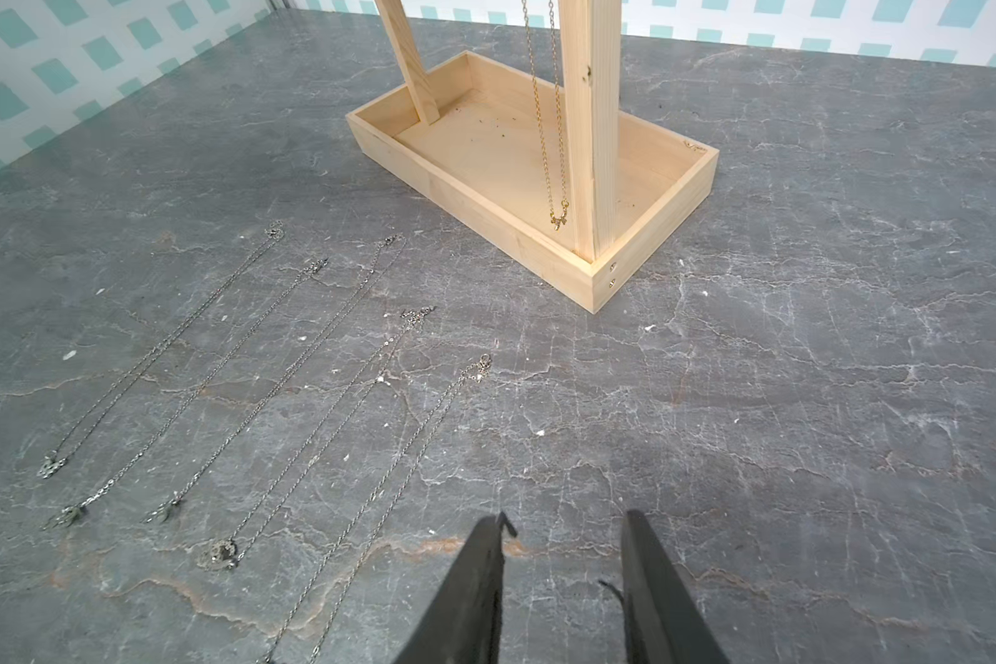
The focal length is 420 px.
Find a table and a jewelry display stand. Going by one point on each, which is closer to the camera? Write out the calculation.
Table: pixel (880, 401), depth ≈ 23.7 cm
Jewelry display stand: pixel (522, 234), depth ≈ 29.6 cm
Comparison: 23.7 < 29.6
Closer: table
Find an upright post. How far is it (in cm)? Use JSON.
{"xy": [598, 110], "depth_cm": 20.8}
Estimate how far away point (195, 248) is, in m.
0.36
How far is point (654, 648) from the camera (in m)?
0.07
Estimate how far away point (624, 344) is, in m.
0.27
